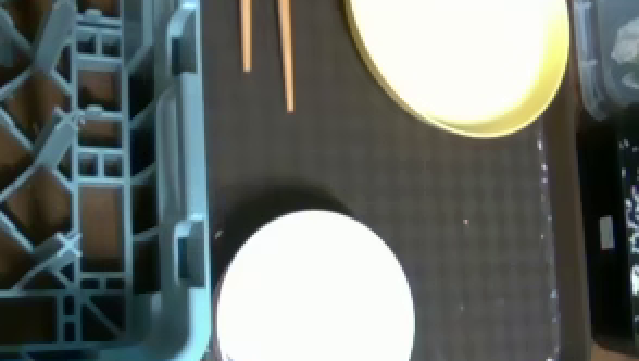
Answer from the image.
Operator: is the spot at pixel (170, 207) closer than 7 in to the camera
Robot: nope
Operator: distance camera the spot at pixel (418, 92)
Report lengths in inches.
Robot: I'd estimate 19.4 in.
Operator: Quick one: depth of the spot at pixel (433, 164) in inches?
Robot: I'd estimate 19.3 in.
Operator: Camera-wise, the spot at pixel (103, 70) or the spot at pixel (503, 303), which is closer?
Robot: It looks like the spot at pixel (103, 70) is nearer.
